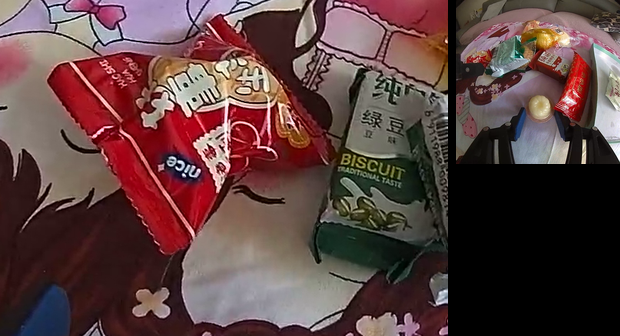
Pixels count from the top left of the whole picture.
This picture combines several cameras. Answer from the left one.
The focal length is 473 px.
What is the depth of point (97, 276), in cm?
15.4
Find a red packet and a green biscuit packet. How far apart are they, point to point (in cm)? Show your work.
Red packet: pixel (189, 138), depth ≈ 13.6 cm
Green biscuit packet: pixel (376, 176), depth ≈ 15.4 cm
Gap in the image plane ≈ 6.1 cm
Depth gap = 15.4 - 13.6 = 1.8 cm
Straight-line distance = √(gap in the image plane² + depth gap²) = √(6.1² + 1.8²) = 6.4 cm
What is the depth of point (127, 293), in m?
0.154
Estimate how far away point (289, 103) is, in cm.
16.5
